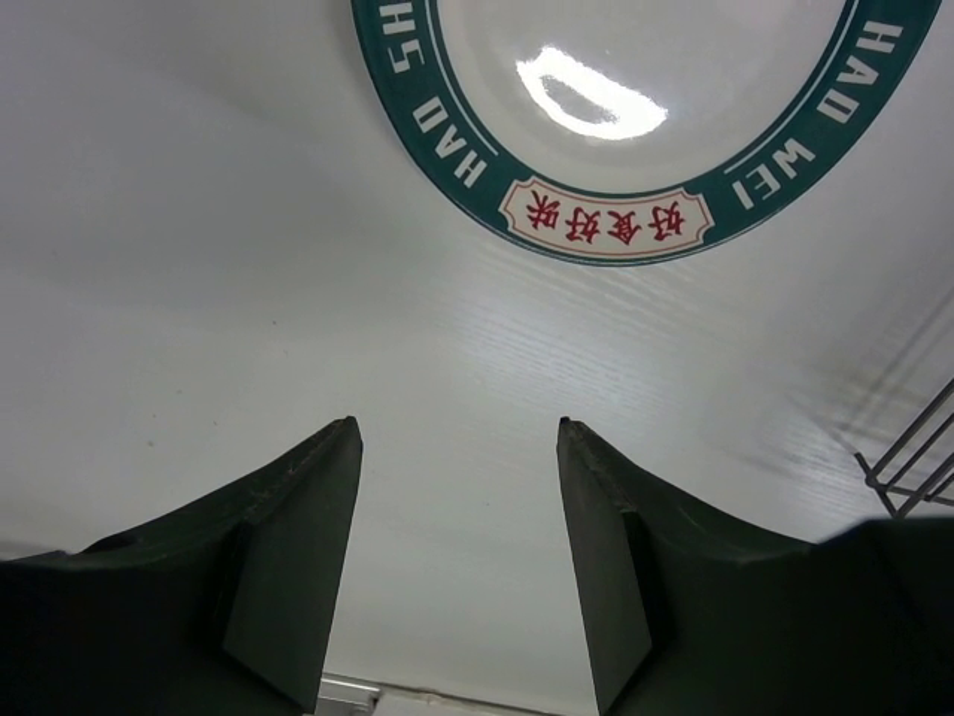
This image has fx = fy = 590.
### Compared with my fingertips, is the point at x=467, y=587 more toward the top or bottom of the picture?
bottom

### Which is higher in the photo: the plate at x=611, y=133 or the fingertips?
the plate at x=611, y=133

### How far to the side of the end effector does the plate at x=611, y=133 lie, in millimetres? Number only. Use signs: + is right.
53

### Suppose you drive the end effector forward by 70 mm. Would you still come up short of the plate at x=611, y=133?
yes

